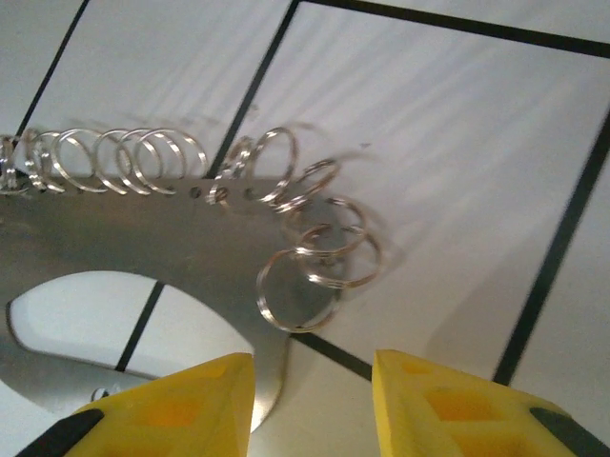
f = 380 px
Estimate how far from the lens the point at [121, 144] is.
about 0.141 m
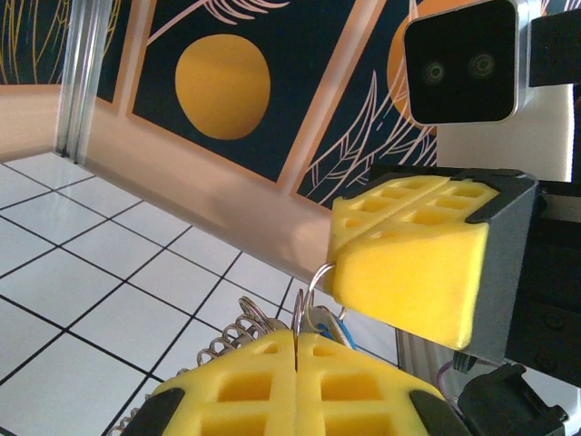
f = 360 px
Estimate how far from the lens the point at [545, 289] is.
about 0.124 m
